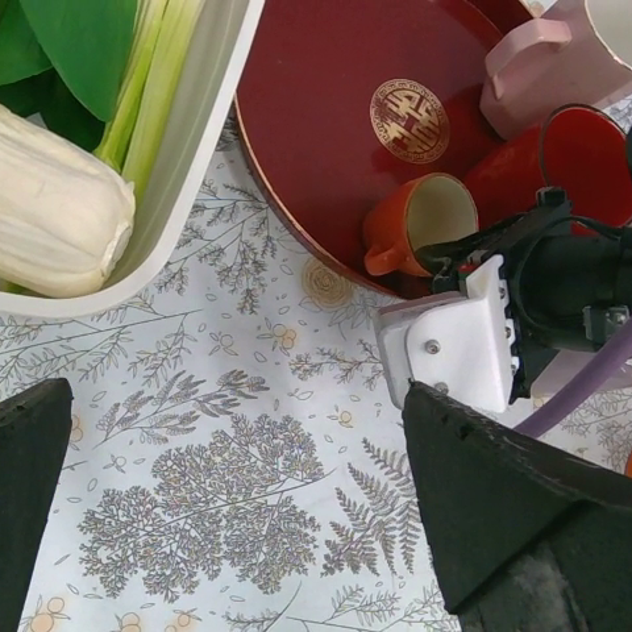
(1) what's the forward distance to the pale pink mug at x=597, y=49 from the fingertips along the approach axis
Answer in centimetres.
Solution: 27.3 centimetres ahead.
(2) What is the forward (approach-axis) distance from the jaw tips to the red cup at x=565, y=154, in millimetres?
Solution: 268 millimetres ahead.
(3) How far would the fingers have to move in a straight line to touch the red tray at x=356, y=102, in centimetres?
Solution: The fingertips are 34.0 centimetres from the red tray at x=356, y=102.
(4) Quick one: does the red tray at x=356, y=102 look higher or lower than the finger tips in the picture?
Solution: In the picture, the red tray at x=356, y=102 appears higher than the finger tips.
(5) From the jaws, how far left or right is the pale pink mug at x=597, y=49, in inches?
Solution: Something like 8.8 inches to the right.
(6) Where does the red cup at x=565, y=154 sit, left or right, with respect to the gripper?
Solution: Right, I think.
